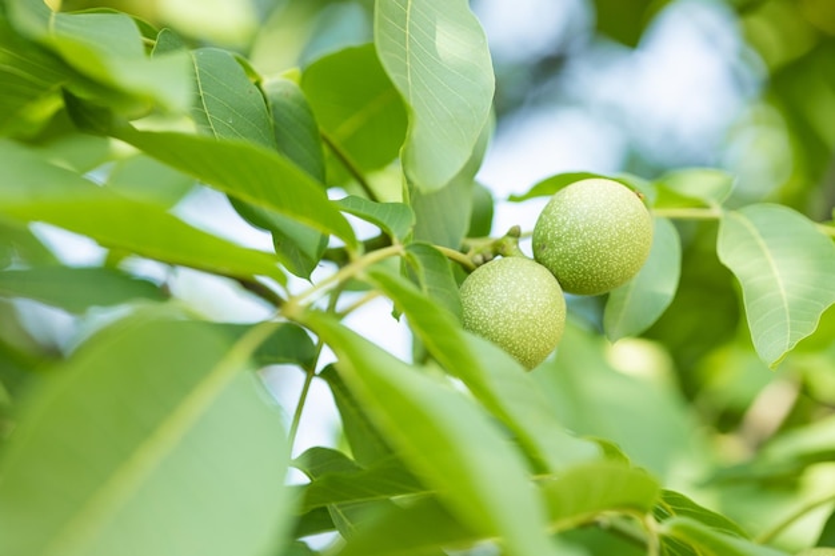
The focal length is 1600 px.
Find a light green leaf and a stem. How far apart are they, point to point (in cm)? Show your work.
Light green leaf: pixel (247, 175), depth ≈ 47.9 cm
Stem: pixel (340, 278), depth ≈ 50.6 cm
Difference across the image ≈ 4.1 cm
Depth difference = 50.6 - 47.9 = 2.7 cm
Total distance = √(difference across the image² + depth difference²) = √(4.1² + 2.7²) = 4.9 cm
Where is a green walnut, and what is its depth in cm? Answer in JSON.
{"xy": [592, 236], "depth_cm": 58.9}
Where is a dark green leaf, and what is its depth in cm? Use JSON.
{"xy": [646, 287], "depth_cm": 66.4}
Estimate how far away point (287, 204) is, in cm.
49.3
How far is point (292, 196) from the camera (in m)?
0.489
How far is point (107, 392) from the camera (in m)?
0.412
